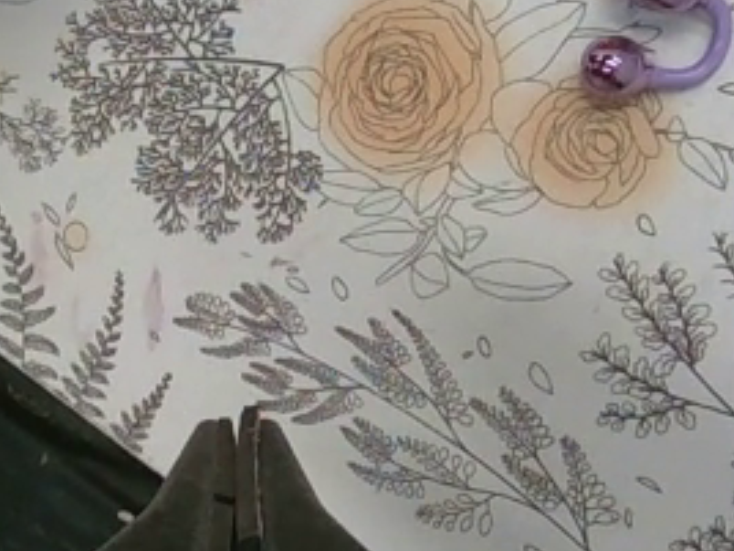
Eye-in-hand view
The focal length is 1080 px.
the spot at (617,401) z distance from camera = 22.0 cm
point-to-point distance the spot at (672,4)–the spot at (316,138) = 7.9 cm
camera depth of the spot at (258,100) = 24.8 cm
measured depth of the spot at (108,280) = 26.1 cm
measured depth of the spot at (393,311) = 23.6 cm
